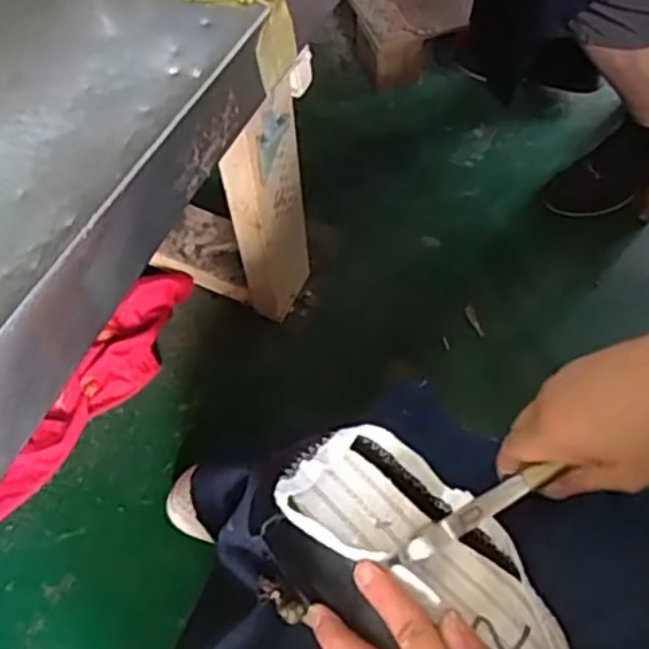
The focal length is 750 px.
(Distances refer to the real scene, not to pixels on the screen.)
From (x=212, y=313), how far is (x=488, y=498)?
792 millimetres

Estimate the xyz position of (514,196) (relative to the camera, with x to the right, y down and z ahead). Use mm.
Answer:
(321, -217, 1241)

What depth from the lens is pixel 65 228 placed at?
388 mm

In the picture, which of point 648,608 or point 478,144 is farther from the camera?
point 478,144

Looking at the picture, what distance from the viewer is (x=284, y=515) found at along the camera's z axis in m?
0.42

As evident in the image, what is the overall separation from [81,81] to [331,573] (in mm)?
314

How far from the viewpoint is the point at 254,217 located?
2.913 ft

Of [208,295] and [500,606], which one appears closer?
[500,606]

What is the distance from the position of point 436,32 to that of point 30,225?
1085 millimetres

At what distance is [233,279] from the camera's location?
3.581ft

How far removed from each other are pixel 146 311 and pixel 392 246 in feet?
1.27

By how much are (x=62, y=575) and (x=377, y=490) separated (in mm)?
683

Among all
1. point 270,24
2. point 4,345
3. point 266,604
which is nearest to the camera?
point 4,345

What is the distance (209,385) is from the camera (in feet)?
3.66

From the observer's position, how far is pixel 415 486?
46.9cm

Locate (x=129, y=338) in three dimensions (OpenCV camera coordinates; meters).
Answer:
(-0.275, 0.019, 1.094)

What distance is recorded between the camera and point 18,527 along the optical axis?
1.03m

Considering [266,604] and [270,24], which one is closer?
[270,24]

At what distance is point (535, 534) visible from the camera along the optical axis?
1.469 feet

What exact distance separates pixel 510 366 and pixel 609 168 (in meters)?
0.38

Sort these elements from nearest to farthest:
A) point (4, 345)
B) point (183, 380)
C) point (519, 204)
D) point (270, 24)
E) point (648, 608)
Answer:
point (4, 345) → point (648, 608) → point (270, 24) → point (183, 380) → point (519, 204)

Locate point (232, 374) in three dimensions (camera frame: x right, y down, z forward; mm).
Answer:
(-134, 73, 1128)

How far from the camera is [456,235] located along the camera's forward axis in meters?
1.20
